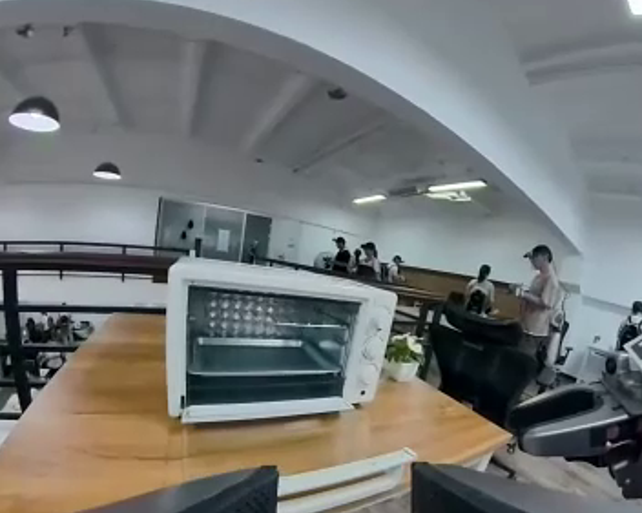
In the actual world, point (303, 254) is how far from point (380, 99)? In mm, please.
4830 mm
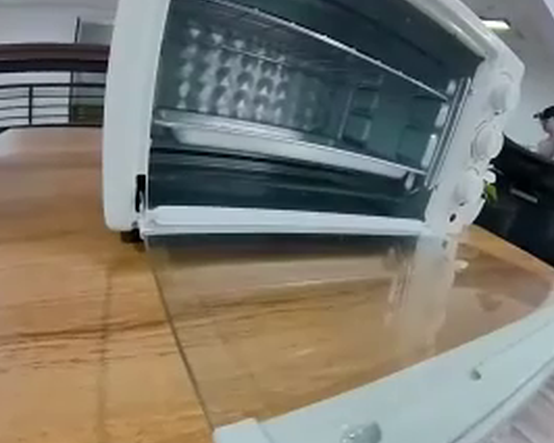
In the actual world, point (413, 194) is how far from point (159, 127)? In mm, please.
306 mm
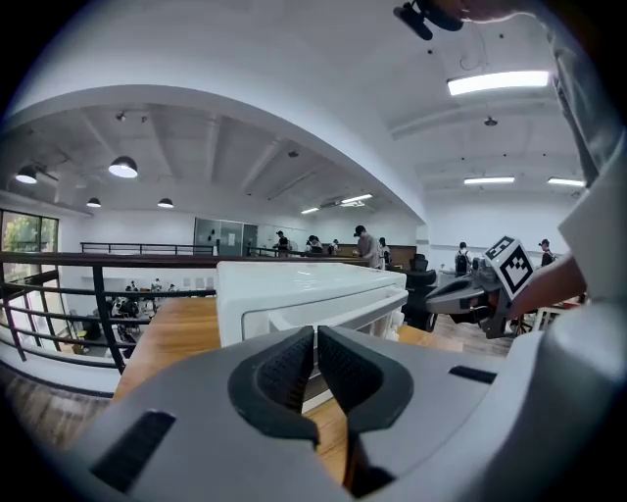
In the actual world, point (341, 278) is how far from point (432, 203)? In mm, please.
5375 mm
